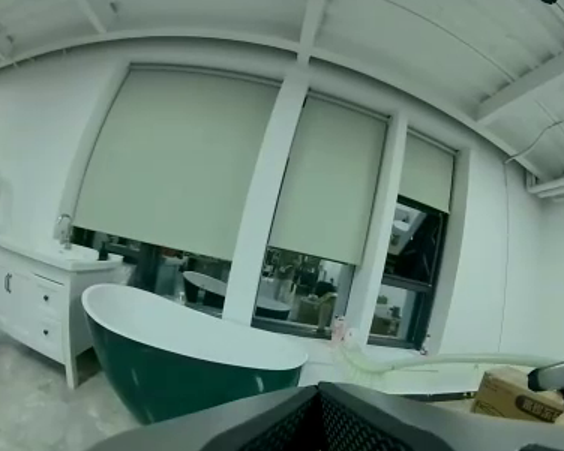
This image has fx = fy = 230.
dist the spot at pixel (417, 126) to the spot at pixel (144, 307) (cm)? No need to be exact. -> Close to 267 centimetres.
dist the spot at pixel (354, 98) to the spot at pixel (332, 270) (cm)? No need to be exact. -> Close to 155 centimetres.
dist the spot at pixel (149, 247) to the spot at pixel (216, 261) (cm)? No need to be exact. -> Close to 57 centimetres.
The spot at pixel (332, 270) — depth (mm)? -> I'd estimate 1928 millimetres.
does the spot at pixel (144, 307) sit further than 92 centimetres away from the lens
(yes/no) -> Yes.
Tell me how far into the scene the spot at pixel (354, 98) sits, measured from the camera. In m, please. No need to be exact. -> Estimated at 1.86 metres.
